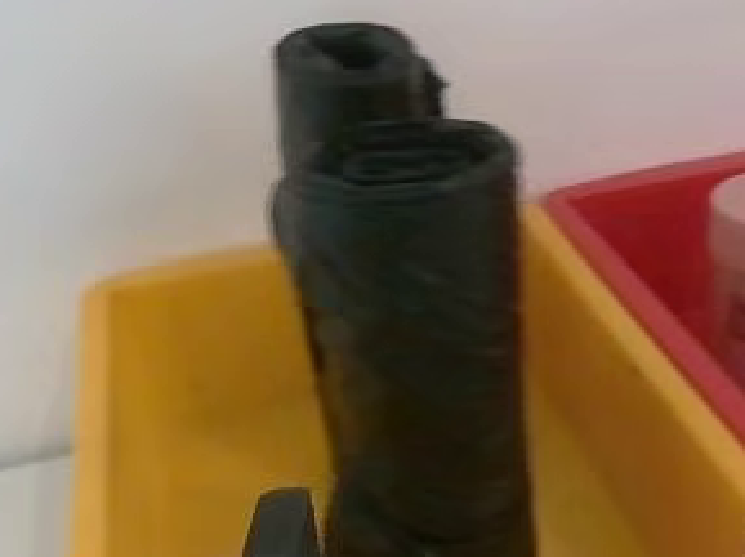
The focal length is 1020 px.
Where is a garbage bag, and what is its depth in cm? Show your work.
Location: (418, 406)
Opposite edges: (327, 412), (522, 403)
Size in pixels = √((522 - 327)² + (412 - 403)²) = 195 px
Real size ≈ 4.7 cm
Distance from the camera = focal length × real size / size in pixels = 1020 × 4.7 / 195 = 24.6 cm
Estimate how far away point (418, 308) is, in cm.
21.3
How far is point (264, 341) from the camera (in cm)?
40.8
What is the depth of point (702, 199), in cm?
43.7
